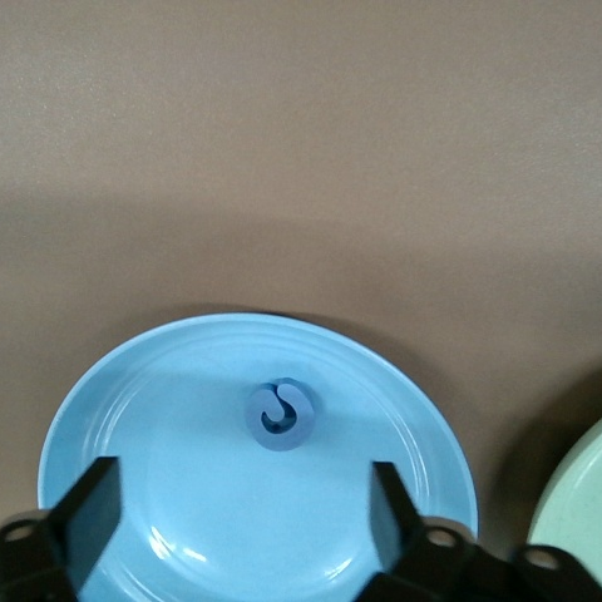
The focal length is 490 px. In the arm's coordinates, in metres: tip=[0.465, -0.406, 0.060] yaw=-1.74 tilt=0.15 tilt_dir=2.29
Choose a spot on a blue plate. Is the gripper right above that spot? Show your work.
Blue plate: pixel (231, 519)
Spot straight below the gripper: (264, 420)
Error right in the image ≈ -0.019 m
Error up in the image ≈ -0.058 m
Image right, in the arm's axes = (cos(yaw), sin(yaw)) = (cos(-1.74), sin(-1.74)) = (-0.168, -0.986)
Image up, in the arm's axes = (-sin(yaw), cos(yaw)) = (0.986, -0.168)
Move = error right · image right + error up · image up = -0.019 · (-0.168, -0.986) + (-0.058) · (0.986, -0.168) = (-0.054, 0.028) m
New position = tip + move = (0.465, -0.406) + (-0.054, 0.028) = (0.411, -0.378) m
Distance to move = √((-0.054)² + 0.028²) = 0.061 m
Lined up (within 0.02 m)? 0.061 ≥ 0.02, so no
